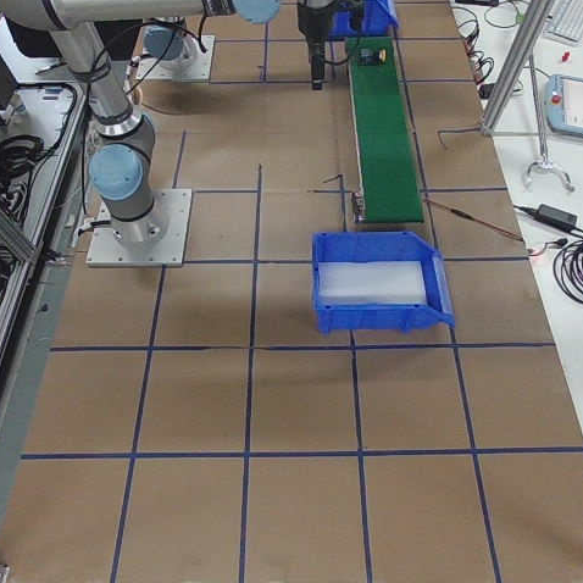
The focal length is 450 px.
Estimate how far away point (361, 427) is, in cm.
97.1
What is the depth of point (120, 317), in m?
1.103
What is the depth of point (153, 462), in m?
0.939
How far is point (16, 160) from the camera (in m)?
2.235
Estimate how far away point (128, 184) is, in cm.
103.1
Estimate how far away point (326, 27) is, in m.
0.877
